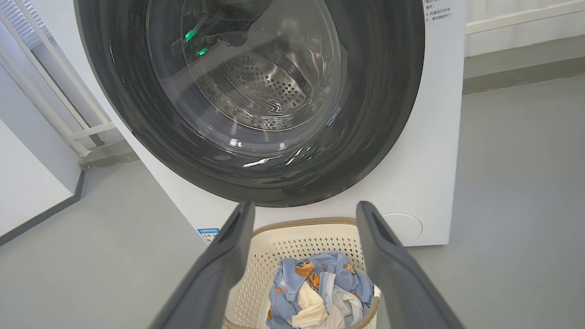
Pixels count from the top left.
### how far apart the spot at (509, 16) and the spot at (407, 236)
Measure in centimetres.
around 96.6 centimetres

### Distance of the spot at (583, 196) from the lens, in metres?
around 0.512 metres

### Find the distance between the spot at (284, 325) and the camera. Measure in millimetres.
around 464 millimetres

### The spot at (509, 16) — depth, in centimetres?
around 89.5 centimetres

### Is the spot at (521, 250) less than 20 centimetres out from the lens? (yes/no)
no

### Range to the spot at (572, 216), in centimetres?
around 48.6 centimetres

